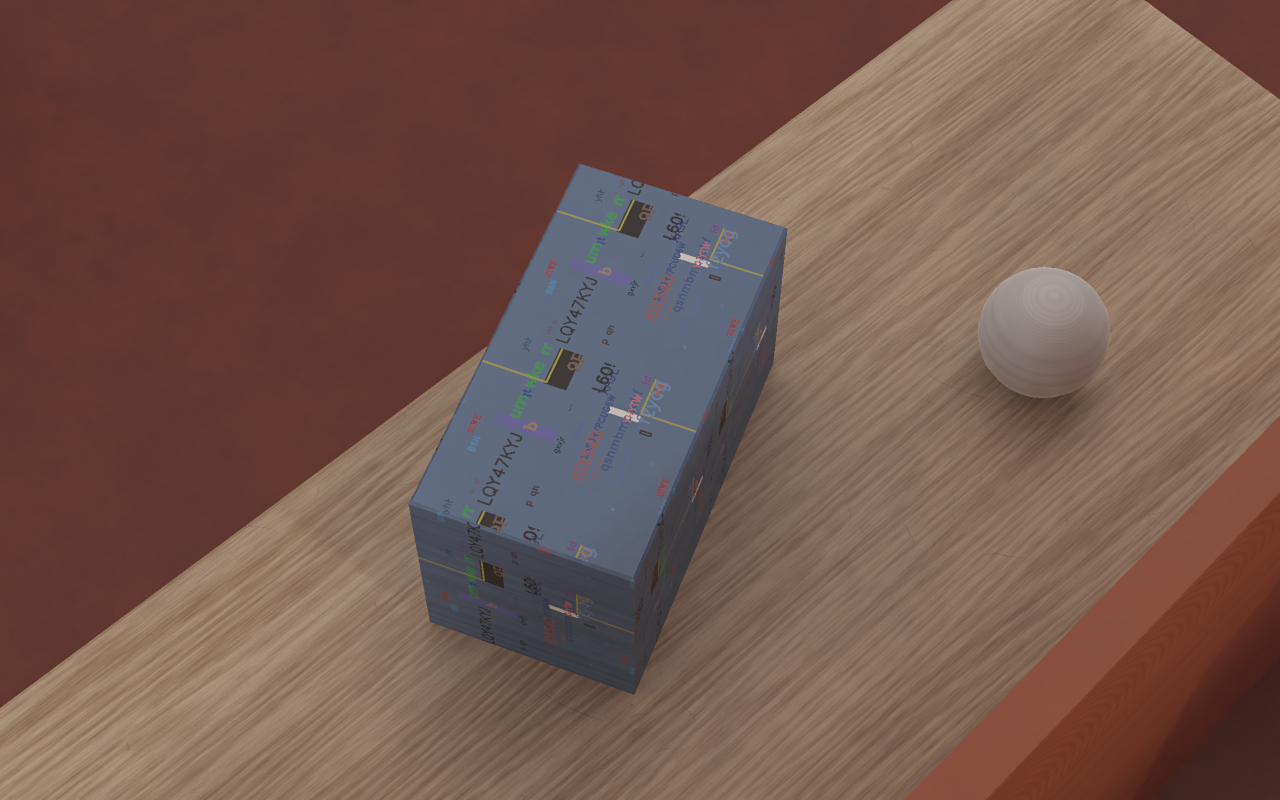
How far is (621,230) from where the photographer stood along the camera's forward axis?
0.618 meters

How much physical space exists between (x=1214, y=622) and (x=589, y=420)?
19.0cm

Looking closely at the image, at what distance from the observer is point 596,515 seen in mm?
570

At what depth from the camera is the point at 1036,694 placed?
0.385 m

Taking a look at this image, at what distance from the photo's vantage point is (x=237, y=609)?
636 millimetres

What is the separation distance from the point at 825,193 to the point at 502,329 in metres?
0.160

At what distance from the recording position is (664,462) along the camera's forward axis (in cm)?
57.9

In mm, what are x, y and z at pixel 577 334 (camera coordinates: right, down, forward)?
(-17, -18, 600)

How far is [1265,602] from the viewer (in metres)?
0.507

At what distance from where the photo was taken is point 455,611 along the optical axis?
0.620m

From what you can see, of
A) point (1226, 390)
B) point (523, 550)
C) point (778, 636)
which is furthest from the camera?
point (1226, 390)

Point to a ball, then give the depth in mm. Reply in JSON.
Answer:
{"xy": [1044, 332], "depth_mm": 644}

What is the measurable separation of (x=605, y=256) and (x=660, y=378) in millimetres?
43

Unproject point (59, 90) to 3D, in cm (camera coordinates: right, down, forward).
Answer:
(-46.6, -24.9, 174.7)

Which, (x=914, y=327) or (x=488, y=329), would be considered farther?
(x=488, y=329)

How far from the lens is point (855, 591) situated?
640 mm

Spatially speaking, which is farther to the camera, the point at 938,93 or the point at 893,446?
the point at 938,93

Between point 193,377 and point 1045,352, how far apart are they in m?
1.061
